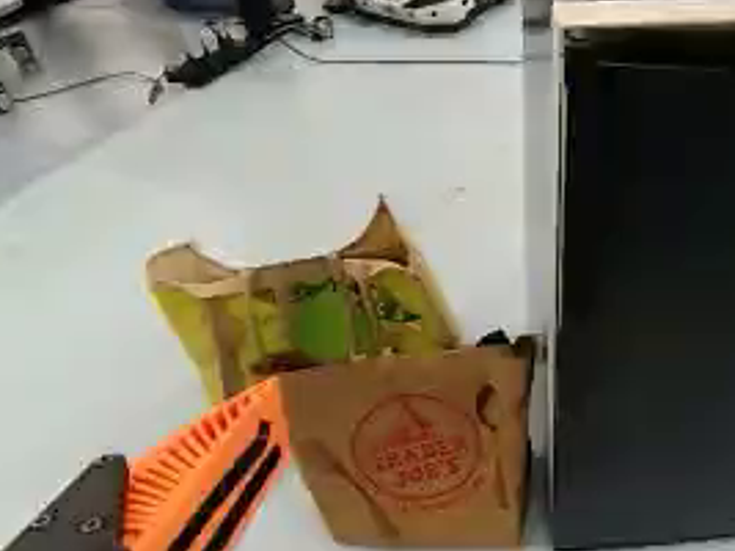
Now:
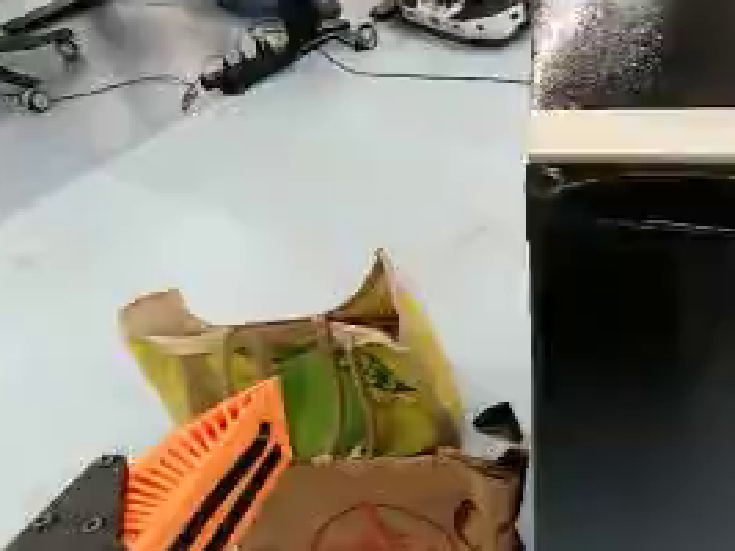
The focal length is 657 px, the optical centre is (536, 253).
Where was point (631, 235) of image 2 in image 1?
[638, 77]
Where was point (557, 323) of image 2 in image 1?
[583, 158]
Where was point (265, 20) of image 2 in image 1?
[223, 15]
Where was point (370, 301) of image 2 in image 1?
[377, 238]
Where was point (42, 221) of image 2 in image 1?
[25, 213]
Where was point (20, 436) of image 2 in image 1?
[41, 400]
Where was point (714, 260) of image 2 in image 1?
[695, 94]
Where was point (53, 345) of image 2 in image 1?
[58, 320]
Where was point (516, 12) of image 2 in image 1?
out of view
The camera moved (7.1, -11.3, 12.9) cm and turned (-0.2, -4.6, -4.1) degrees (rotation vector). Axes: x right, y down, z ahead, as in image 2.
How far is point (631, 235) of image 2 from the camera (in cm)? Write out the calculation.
In image 1: (638, 77)
Lens distortion: small
Without the rotation = (638, 77) rotated by (0.2, 4.6, 4.1) degrees = (706, 81)
Disparity in y = 81 - 235 = -154 px
Pixels from centre = 81 - 253 = -172 px
Depth = (focal length * move down - pixels from centre * move ahead) / disparity = (657 * (-11.3) - (-172) * 12.9) / (-154) = (-7424.1 - (-2218.8)) / (-154) = -5205.3 / (-154) = 33.8 cm
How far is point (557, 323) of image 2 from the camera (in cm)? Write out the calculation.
In image 1: (583, 158)
Lens distortion: small
Without the rotation = (583, 158) rotated by (0.2, 4.6, 4.1) degrees = (643, 160)
Disparity in y = 160 - 323 = -163 px
Pixels from centre = 160 - 253 = -93 px
Depth = (focal length * move down - pixels from centre * move ahead) / disparity = (657 * (-11.3) - (-93) * 12.9) / (-163) = (-7424.1 - (-1199.7)) / (-163) = -6224.4 / (-163) = 38.2 cm
